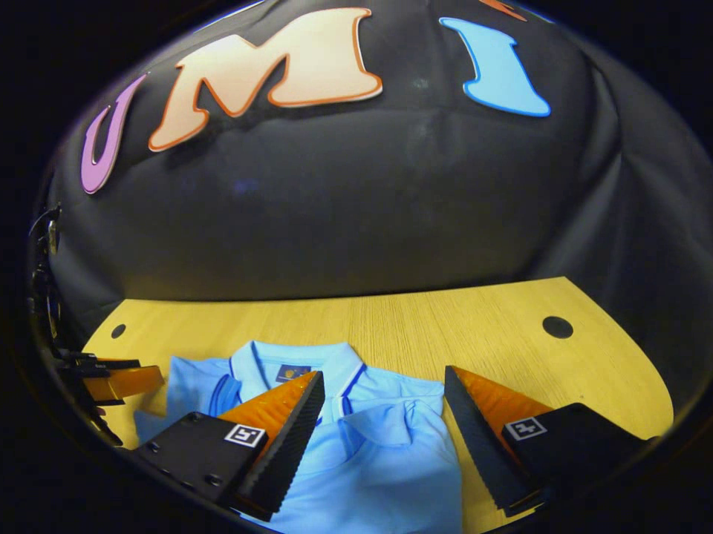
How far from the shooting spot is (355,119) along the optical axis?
245mm

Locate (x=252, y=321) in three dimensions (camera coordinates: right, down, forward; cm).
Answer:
(-16.7, 9.6, 34.4)

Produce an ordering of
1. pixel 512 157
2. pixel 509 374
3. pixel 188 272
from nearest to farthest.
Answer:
pixel 509 374
pixel 512 157
pixel 188 272

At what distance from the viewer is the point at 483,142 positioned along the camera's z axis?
0.26m

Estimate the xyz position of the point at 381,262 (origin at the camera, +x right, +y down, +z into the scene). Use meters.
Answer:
(0.037, -0.007, 0.353)

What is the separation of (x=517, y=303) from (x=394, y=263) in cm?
21.6

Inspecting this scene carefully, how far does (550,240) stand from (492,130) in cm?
28.0

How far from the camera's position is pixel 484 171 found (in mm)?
280

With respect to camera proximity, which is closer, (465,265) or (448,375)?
(448,375)

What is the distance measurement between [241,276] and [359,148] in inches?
11.08

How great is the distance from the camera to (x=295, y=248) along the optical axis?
0.34 metres

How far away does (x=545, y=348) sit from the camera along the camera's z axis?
8.79 inches

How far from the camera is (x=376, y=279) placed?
1.213 ft

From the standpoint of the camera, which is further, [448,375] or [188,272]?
[188,272]

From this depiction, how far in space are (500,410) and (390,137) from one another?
32.1 cm

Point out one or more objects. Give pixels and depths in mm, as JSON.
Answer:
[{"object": "collar", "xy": [295, 357], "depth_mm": 267}, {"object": "shirt", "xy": [383, 444], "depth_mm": 148}]

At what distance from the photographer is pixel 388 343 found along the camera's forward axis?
28.4 centimetres

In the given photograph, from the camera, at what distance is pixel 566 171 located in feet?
0.89
